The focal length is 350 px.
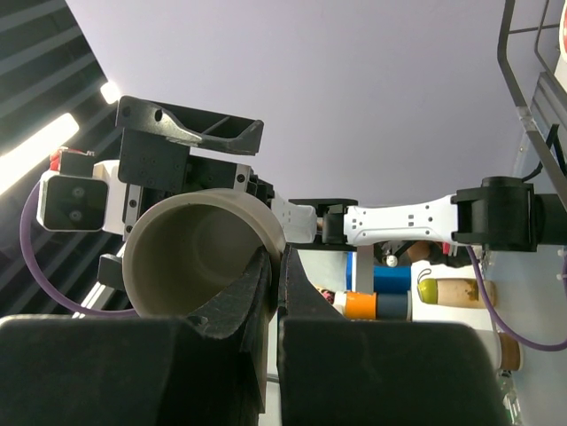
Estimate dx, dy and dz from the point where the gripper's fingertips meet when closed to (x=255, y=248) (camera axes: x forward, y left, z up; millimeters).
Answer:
(22, 12, 0)

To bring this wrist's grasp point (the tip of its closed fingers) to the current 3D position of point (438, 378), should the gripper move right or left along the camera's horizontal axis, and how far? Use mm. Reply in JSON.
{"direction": "right", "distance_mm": 18}

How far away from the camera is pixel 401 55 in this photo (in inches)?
23.92

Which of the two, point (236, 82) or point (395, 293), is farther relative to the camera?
point (395, 293)

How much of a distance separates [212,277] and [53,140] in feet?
8.490

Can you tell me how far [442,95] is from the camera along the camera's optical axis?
639 millimetres

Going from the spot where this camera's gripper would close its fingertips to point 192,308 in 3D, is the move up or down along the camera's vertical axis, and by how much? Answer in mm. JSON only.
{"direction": "down", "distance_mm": 28}

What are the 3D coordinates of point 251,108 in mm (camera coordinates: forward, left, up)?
(757, 86, 223)

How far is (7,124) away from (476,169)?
2.627 m

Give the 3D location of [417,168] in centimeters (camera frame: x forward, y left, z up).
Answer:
(76.4, -28.0, 9.4)

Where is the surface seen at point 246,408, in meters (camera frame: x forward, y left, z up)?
(0.070, 0.009, -0.040)

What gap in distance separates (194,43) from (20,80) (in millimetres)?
2219

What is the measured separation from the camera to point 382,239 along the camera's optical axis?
518 mm

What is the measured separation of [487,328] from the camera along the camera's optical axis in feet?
2.764

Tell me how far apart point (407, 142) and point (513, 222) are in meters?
0.368

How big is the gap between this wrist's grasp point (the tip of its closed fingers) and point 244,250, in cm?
2.9

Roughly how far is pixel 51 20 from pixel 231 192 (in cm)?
308.9

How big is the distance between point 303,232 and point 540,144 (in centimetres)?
33.3

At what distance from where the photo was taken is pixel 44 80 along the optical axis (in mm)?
2331

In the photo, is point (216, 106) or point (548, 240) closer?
point (548, 240)

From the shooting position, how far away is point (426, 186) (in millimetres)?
791

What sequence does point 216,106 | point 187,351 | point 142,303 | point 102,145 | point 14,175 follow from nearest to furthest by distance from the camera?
point 187,351
point 142,303
point 216,106
point 14,175
point 102,145

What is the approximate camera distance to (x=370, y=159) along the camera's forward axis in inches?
30.54

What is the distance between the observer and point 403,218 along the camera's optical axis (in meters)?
0.492

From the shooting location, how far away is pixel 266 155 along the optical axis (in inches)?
33.06

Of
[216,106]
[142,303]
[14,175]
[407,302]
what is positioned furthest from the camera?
[407,302]

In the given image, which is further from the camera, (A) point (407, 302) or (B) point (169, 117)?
(A) point (407, 302)
